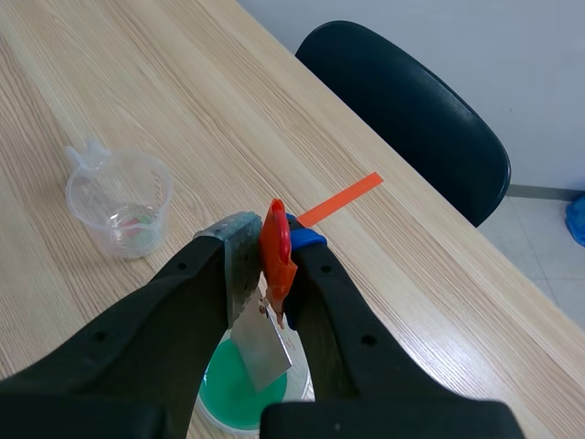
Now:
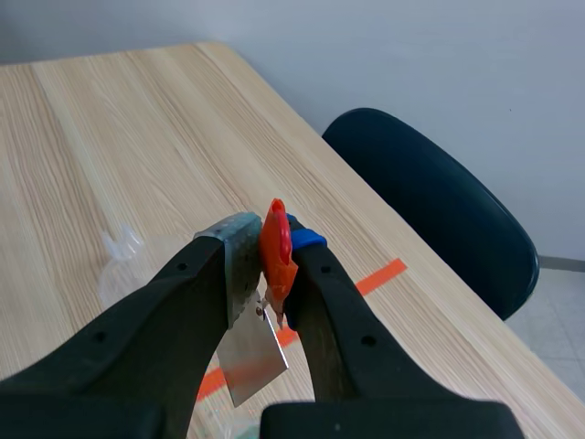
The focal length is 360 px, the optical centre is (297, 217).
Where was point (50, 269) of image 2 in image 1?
[16, 191]
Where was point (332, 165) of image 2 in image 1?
[306, 84]
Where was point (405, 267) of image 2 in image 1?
[381, 180]
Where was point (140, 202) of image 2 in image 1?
[106, 123]
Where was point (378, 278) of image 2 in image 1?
[355, 191]
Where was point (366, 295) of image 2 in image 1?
[344, 207]
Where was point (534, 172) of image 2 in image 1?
[511, 97]
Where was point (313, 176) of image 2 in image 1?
[287, 94]
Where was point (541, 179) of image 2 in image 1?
[518, 104]
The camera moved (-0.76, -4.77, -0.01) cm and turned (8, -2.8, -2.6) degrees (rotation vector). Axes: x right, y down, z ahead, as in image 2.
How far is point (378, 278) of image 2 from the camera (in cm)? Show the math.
In image 1: (355, 191)
Lens distortion: small
With the camera's turn undone = (355, 191) rotated by (-8, 2.8, 2.6) degrees = (373, 244)
Disparity in y = 244 - 278 = -34 px
Pixels from centre = 244 - 217 = 27 px
Depth = (focal length * move down - pixels from centre * move ahead) / disparity = (360 * (-4.77) - 27 * (-0.01)) / (-34) = (-1717.2 - (-0.27)) / (-34) = -1716.93 / (-34) = 50.5 cm
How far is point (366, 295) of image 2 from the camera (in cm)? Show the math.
In image 1: (344, 207)
Lens distortion: small
With the camera's turn undone = (344, 207) rotated by (-8, 2.8, 2.6) degrees = (362, 260)
Disparity in y = 260 - 295 = -35 px
Pixels from centre = 260 - 217 = 43 px
Depth = (focal length * move down - pixels from centre * move ahead) / disparity = (360 * (-4.77) - 43 * (-0.01)) / (-35) = (-1717.2 - (-0.43)) / (-35) = -1716.77 / (-35) = 49.1 cm
